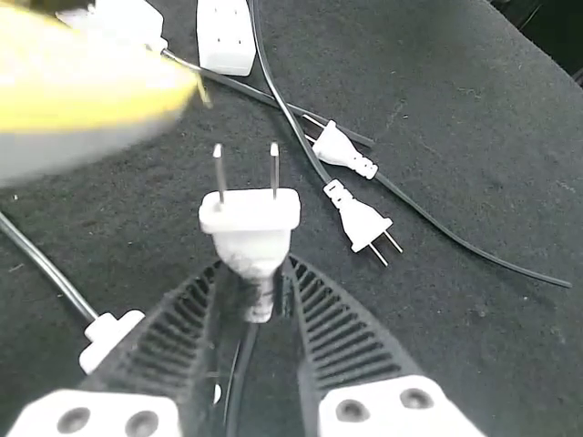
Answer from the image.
How far away from the viewer does the white two-prong plug near (x=250, y=216) sit?
a) 54 mm
b) 97 mm
=> b)
What's the depth to the point at (x=374, y=242)?
a) 27 mm
b) 54 mm
c) 223 mm
d) 110 mm
=> c)
Judging from the image, how far is the point at (x=315, y=257) from the white two-prong plug near (x=250, y=216)?
a) 71 mm
b) 194 mm
c) 118 mm
=> c)
I'd like to know how much farther the point at (x=341, y=25) is than the point at (x=187, y=394) from where the camera is.
a) 344 mm
b) 128 mm
c) 210 mm
d) 565 mm
=> c)
Compute the depth of the point at (x=315, y=257) in camera coordinates.
a) 118 mm
b) 210 mm
=> b)
For this image, determine the depth of the point at (x=19, y=326).
a) 697 mm
b) 163 mm
c) 337 mm
=> b)
Please compute the straight-line distance between the point at (x=471, y=341) and the point at (x=19, y=326).
a) 617 mm
b) 359 mm
c) 121 mm
d) 208 mm
=> d)
